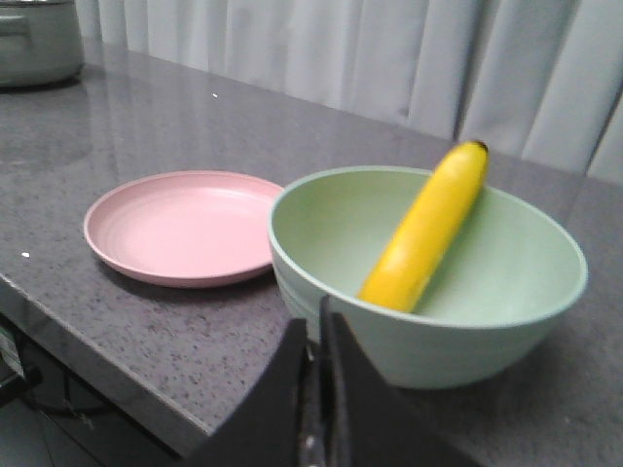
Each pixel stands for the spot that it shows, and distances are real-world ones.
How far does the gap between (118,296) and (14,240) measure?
0.451 ft

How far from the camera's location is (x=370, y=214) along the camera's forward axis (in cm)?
40.3

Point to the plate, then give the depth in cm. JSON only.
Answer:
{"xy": [180, 225], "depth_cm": 47.8}

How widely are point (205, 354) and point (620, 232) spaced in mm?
484

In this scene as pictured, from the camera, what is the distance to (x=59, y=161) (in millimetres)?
599

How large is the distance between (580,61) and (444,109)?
19.6cm

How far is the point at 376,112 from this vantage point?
33.31 inches

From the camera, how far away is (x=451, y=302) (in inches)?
14.96

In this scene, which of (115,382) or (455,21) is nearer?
(115,382)

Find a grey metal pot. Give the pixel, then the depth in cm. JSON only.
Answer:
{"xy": [34, 40], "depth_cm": 77.8}

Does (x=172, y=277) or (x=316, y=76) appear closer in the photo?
(x=172, y=277)

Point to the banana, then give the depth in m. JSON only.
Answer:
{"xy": [426, 229], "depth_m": 0.355}

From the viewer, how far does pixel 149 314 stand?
0.370 metres

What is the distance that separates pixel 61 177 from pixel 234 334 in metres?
0.337

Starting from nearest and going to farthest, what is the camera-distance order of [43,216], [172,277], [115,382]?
[115,382]
[172,277]
[43,216]

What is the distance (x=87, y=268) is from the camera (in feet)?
1.362

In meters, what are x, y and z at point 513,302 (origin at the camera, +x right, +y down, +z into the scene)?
(0.146, 0.057, 0.345)

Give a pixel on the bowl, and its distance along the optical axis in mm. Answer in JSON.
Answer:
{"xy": [487, 331], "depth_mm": 231}

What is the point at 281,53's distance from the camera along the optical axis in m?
0.920

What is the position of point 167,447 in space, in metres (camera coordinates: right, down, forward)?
(-0.095, 0.152, 0.326)

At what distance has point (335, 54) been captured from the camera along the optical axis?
853 mm
